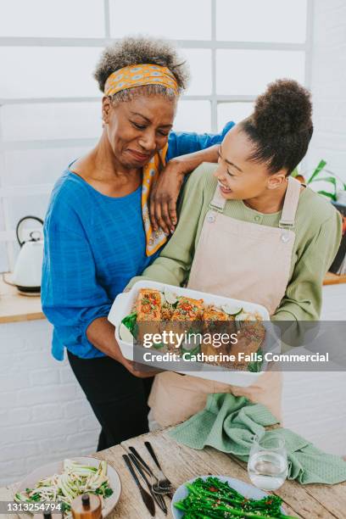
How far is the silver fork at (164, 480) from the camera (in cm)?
114.6
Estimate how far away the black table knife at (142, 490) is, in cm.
110.4
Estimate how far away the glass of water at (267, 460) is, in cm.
110.2
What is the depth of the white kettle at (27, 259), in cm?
228.7
